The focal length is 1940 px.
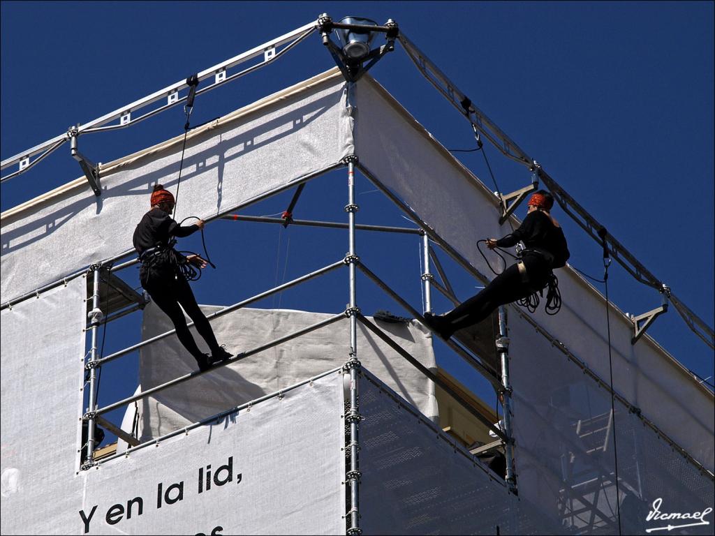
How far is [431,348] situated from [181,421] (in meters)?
3.28

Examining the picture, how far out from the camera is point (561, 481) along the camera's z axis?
2058 cm

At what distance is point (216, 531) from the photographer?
17.8 meters

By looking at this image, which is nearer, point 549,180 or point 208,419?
point 208,419

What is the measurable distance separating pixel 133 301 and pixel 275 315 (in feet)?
6.58

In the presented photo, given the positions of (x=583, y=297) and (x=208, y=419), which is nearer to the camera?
(x=208, y=419)

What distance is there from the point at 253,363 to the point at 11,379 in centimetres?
285

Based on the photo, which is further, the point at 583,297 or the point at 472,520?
the point at 583,297

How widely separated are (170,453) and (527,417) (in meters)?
4.04

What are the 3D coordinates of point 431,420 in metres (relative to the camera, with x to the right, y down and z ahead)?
(0.80, 1.63, 20.75)

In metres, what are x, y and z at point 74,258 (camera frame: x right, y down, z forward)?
(-3.04, -0.10, 20.84)

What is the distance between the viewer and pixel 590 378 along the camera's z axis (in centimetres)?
2206

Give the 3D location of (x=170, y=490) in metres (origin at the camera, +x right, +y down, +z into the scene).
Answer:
(-1.77, 2.11, 18.36)

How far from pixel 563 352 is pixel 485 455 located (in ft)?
6.16

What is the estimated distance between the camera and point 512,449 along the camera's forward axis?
784 inches

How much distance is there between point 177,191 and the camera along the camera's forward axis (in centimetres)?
2044

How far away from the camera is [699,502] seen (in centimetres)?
2308

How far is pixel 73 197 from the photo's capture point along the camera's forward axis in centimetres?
2130

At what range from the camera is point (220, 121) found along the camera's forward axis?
67.0 ft

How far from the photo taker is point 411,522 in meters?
18.0

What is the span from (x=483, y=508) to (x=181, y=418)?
3.73 metres
